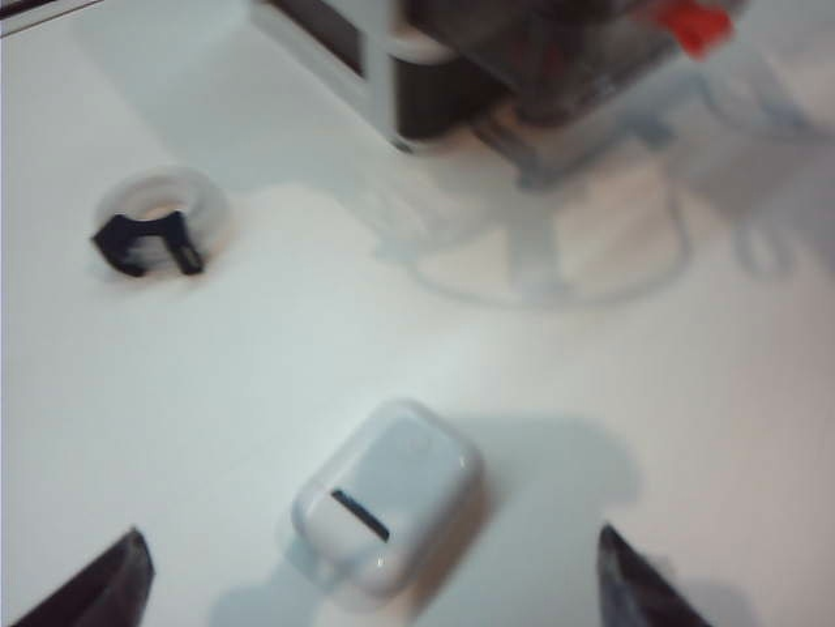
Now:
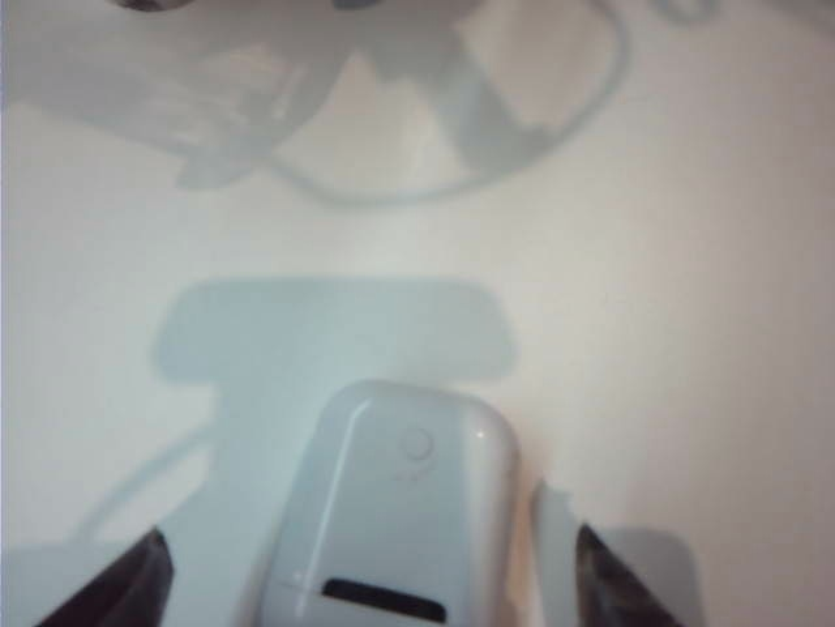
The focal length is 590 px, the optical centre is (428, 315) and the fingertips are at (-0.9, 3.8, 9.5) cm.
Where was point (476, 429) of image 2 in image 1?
[459, 452]
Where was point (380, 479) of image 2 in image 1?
[391, 452]
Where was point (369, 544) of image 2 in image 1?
[368, 482]
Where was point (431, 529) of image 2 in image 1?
[404, 490]
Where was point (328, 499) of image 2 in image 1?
[359, 450]
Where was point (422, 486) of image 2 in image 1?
[412, 465]
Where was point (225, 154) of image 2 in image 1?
[404, 248]
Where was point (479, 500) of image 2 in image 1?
[438, 488]
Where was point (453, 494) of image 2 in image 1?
[426, 478]
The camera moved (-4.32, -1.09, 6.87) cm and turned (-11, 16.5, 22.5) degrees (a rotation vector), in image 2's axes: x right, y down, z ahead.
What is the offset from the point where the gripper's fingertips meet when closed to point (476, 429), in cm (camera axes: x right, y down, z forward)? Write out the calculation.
Same point in image 1: (459, 452)
Lens distortion: small
Corrected for the turn = (459, 452) rotated by (11, -16.5, -22.5) degrees = (320, 351)
Parallax in x = 320 - 476 = -156 px
Pixels from centre = 320 - 428 = -108 px
Depth = (focal length * move right - pixels from centre * move ahead) / parallax = (590 * (-4.32) - (-108) * 6.87) / (-156) = (-2548.8 - (-741.96)) / (-156) = -1806.84 / (-156) = 11.6 cm
Right of the camera = (x - centre x) * depth / focal length = (476 - 428) * 11.6 / 590 = 0.9 cm
Down from the camera = (y - centre y) * depth / focal length = (429 - 315) * 11.6 / 590 = 2.2 cm
From the fingertips = (right, down, depth) - fingertips = (0.9, 2.2, 11.6) - (-0.9, 3.8, 9.5) = (1.8, -1.6, 2.1) cm
Between the fingers? no
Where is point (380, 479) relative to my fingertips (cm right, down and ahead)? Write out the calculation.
Same point in image 1: (391, 452)
Lens distortion: small
Corrected for the turn = (391, 452) rotated by (11, -16.5, -22.5) degrees = (256, 380)
Parallax in x = 256 - 380 = -124 px
Pixels from centre = 256 - 428 = -172 px
Depth = (focal length * move right - pixels from centre * move ahead) / parallax = (590 * (-4.32) - (-172) * 6.87) / (-124) = (-2548.8 - (-1181.64)) / (-124) = -1367.16 / (-124) = 11.0 cm
Right of the camera = (x - centre x) * depth / focal length = (380 - 428) * 11.0 / 590 = -0.9 cm
Down from the camera = (y - centre y) * depth / focal length = (479 - 315) * 11.0 / 590 = 3.1 cm
From the fingertips = (right, down, depth) - fingertips = (-0.9, 3.1, 11.0) - (-0.9, 3.8, 9.5) = (0.0, -0.7, 1.5) cm
Between the fingers? no
